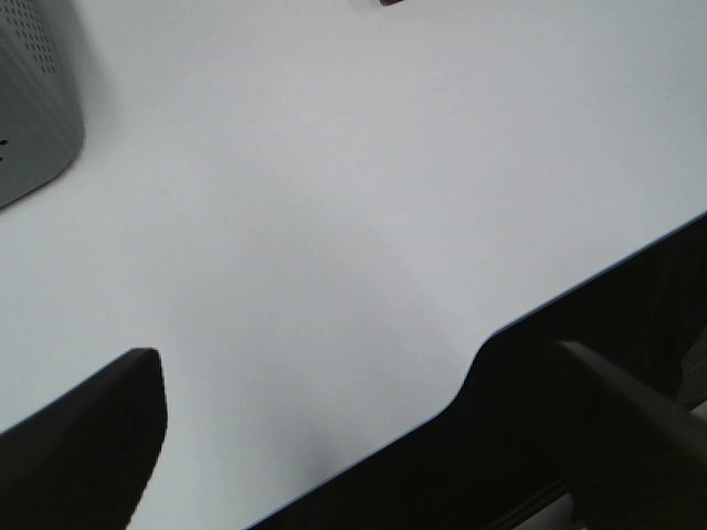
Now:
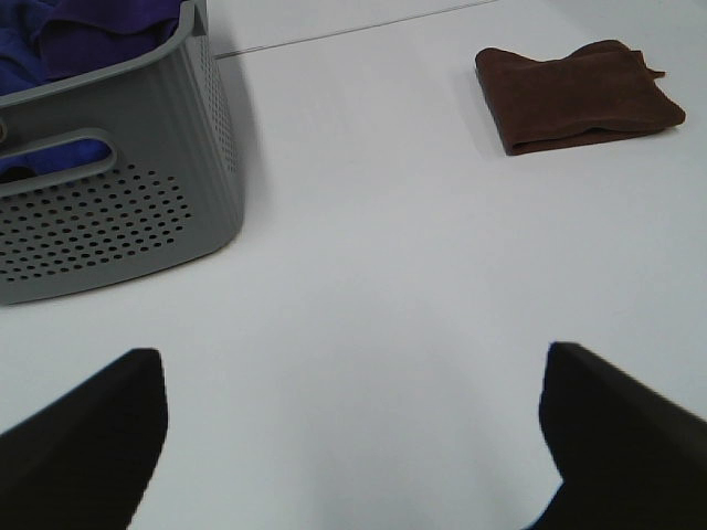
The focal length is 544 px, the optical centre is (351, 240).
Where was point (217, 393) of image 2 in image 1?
[100, 342]
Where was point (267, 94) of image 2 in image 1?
out of view
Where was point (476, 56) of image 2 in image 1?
out of view
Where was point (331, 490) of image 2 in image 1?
[249, 415]
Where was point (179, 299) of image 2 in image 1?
[27, 242]
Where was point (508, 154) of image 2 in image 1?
[382, 3]
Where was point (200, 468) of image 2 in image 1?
hidden
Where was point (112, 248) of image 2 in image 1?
out of view
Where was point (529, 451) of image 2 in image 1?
[440, 330]
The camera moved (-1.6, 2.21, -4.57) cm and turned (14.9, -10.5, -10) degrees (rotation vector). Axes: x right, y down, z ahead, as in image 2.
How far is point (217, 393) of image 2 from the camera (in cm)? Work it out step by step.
Same point in image 1: (100, 342)
Lens distortion: small
Corrected for the turn = (100, 342) rotated by (-14.9, 10.5, 10) degrees = (173, 447)
Parallax in y = 447 - 393 = 54 px
Pixels from centre = 447 - 240 = 207 px
Depth = (focal length * move down - pixels from centre * move ahead) / parallax = (544 * 2.21 - 207 * (-4.57)) / 54 = (1202.24 - (-945.99)) / 54 = 2148.23 / 54 = 39.8 cm
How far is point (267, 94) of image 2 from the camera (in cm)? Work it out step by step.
Same point in image 1: out of view, so can't triangulate
Estimated depth ≈ 63.3 cm
